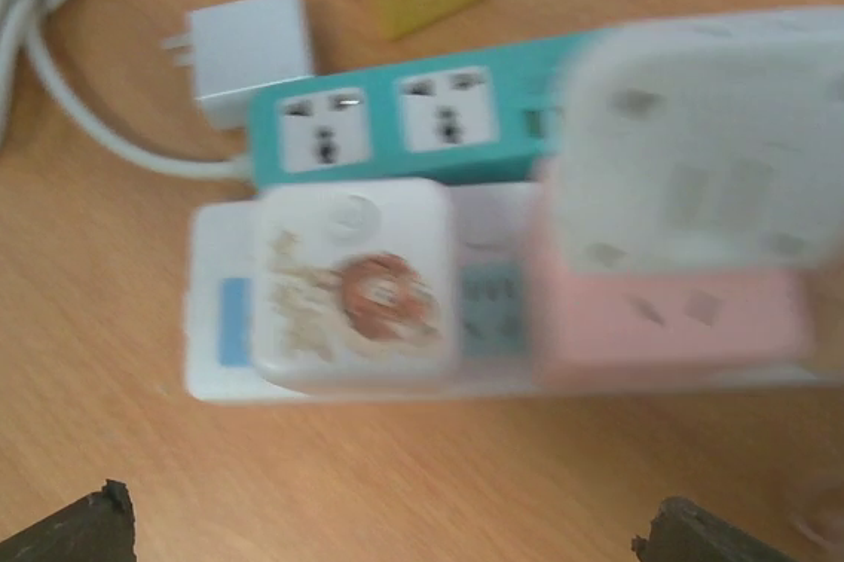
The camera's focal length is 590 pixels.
Would you say the white charger at <713, 128> is left or right of the gripper?
=> Right
Would you say the plug at <242, 46> is left or right of the gripper?
=> Left
Measured only along the gripper's pointing direction, how far away from the fingertips is the white charger at <713, 128>?
=> Approximately 4.5 cm
Given the gripper's current pointing direction, how far ahead of the fingertips is the plug at <242, 46>?
=> Approximately 20.1 cm
How much up or down, in tool terms, separates the jaws' aim from the plug at <242, 46>?
=> Up: 6.9 cm
